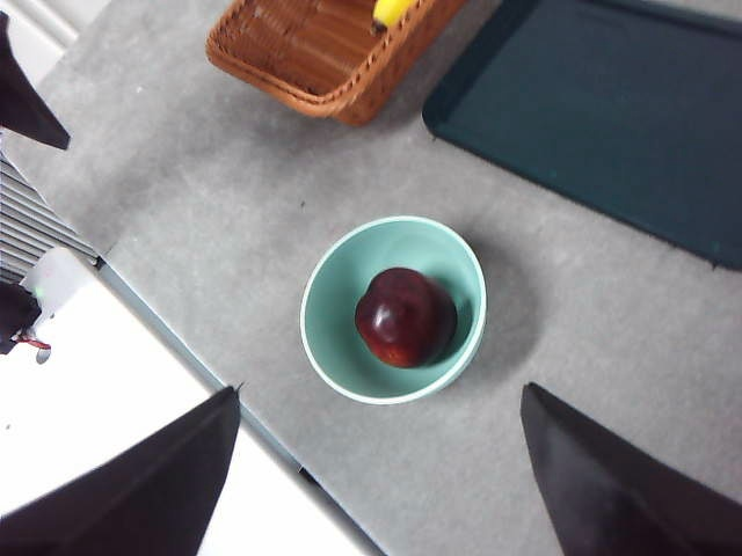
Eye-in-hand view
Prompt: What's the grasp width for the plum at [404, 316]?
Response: 2.4 inches

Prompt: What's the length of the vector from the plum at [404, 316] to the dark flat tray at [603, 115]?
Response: 8.1 inches

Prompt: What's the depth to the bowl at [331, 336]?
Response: 13.7 inches

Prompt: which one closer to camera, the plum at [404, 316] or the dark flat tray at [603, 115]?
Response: the plum

